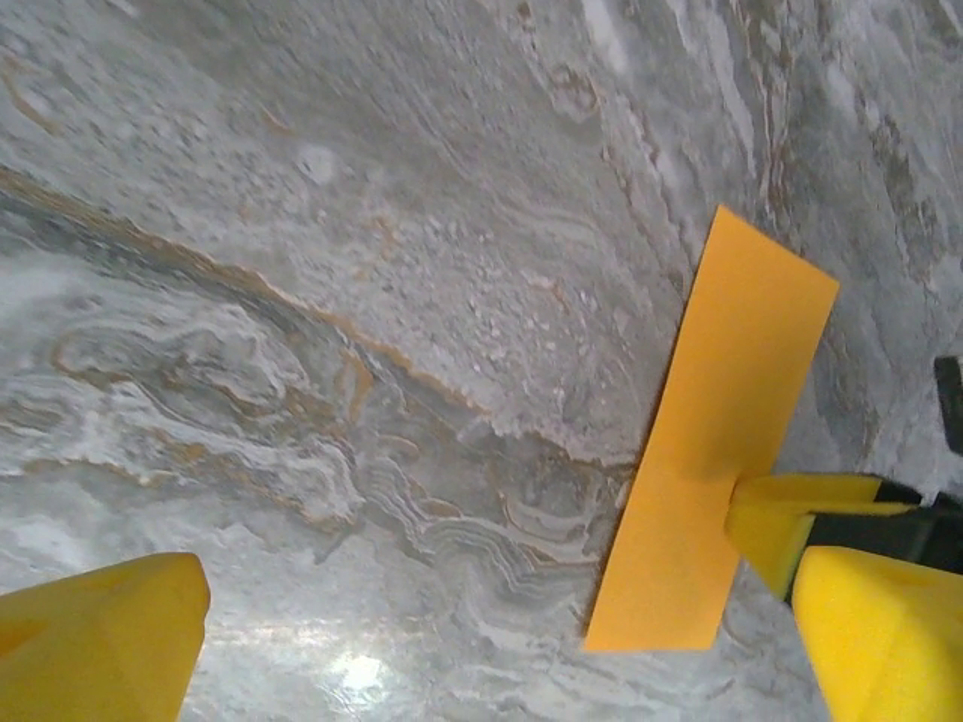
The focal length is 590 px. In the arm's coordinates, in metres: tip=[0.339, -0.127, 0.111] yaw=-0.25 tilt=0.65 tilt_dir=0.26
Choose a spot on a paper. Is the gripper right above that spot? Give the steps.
Paper: at (757, 312)
Where the gripper would land: (316, 442)
Offset right in the picture ≈ 0.208 m
Offset up in the picture ≈ 0.031 m
Picture right, in the arm's axes = (cos(yaw), sin(yaw)) = (cos(-0.25), sin(-0.25)) = (0.969, -0.247)
Picture up, in the arm's axes = (-sin(yaw), cos(yaw)) = (0.247, 0.969)
Move = offset right × picture right + offset up × picture up = 0.208 × (0.969, -0.247) + 0.031 × (0.247, 0.969) = (0.209, -0.021) m
New position = tip + move = (0.339, -0.127) + (0.209, -0.021) = (0.548, -0.148) m
Length of the move = √(0.209² + (-0.021)²) = 0.210 m
Lined up (within 0.02 m)? 0.210 ≥ 0.02, so no
